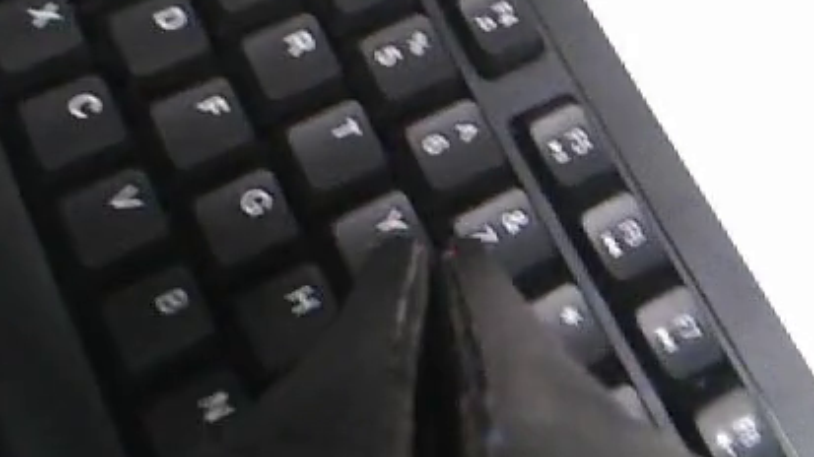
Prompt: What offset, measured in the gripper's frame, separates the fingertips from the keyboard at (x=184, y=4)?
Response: Left 43 millimeters, up 26 millimeters and forward 71 millimeters

